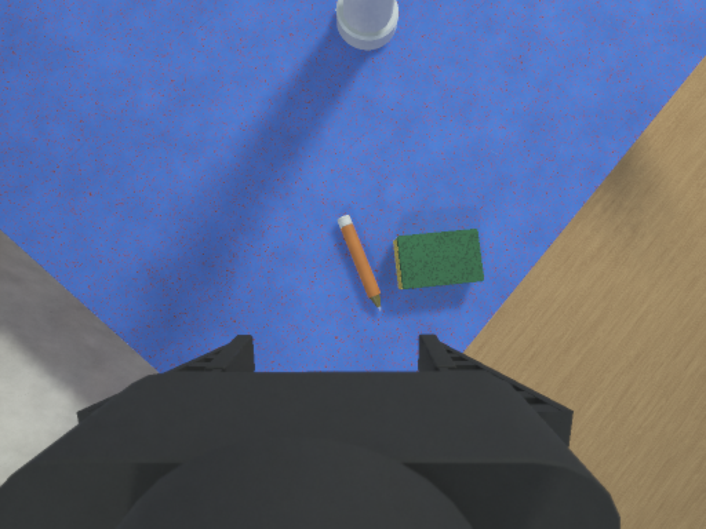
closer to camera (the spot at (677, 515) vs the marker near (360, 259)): marker near (360, 259)
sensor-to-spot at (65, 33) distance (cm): 42.5
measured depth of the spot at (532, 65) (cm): 44.6
